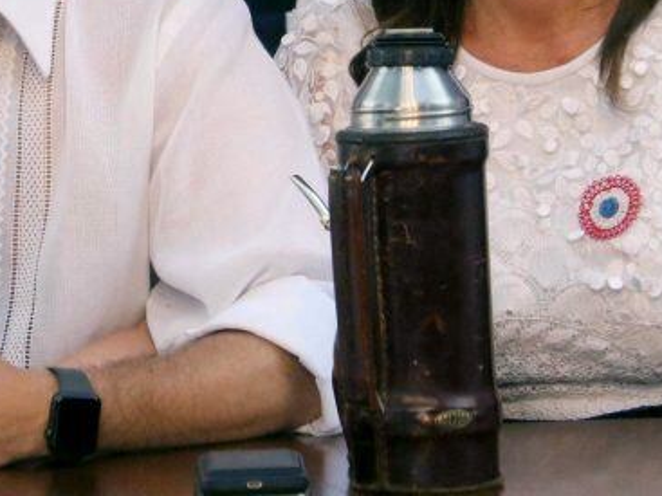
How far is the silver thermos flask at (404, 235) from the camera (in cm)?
362.5
